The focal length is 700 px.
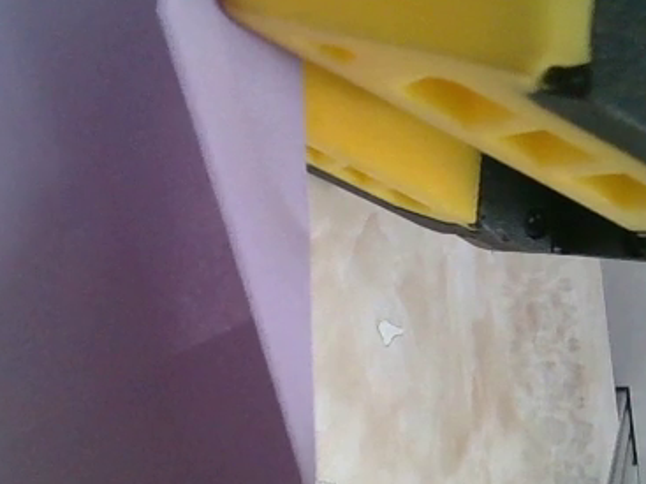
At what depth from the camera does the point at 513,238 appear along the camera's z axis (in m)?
0.14

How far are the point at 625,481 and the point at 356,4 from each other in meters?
0.61

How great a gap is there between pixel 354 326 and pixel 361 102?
0.233 ft

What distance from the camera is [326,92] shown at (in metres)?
0.10

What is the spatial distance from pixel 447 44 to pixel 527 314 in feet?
0.92

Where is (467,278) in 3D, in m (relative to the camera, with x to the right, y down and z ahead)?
(0.050, 0.013, 0.246)

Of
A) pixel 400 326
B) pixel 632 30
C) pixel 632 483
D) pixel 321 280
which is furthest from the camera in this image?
pixel 632 483

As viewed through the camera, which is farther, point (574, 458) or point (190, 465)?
point (574, 458)

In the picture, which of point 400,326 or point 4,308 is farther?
point 400,326

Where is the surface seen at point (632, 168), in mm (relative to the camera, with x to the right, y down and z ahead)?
(30, -7, 70)

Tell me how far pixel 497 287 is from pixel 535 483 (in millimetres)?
95

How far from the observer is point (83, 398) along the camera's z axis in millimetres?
80

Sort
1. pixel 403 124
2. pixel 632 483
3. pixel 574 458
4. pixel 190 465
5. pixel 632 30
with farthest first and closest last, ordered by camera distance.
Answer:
pixel 632 483 → pixel 574 458 → pixel 403 124 → pixel 190 465 → pixel 632 30

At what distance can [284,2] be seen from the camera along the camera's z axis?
0.227ft

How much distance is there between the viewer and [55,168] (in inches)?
3.06

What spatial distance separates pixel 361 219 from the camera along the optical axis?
17.5cm

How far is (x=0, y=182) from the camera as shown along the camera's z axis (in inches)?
2.96

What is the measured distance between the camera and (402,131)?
0.11 m

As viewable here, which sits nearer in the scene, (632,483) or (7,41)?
(7,41)

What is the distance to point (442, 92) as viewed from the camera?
7.4 centimetres

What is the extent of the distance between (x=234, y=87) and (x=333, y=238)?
0.286 feet

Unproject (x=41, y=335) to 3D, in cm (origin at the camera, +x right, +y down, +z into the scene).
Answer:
(-3.3, 1.1, 7.8)
